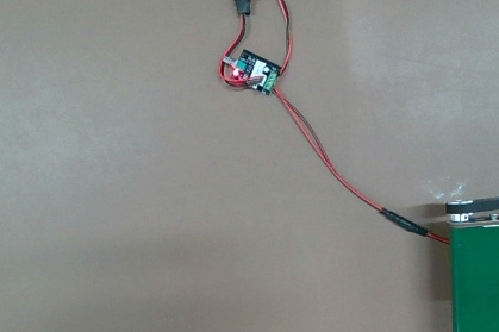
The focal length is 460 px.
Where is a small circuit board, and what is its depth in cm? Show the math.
Location: (255, 68)
Edges: (236, 62), (274, 81)
Span in the image = √((274 − 236)² + (81 − 62)²) = 42 px
True span ≈ 4.9 cm
Depth = focal length × true span ÷ span in the image = 460 × 4.9 ÷ 42 = 53.7 cm
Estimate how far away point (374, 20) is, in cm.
51.1
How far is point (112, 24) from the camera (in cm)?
54.0
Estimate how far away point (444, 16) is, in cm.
50.3
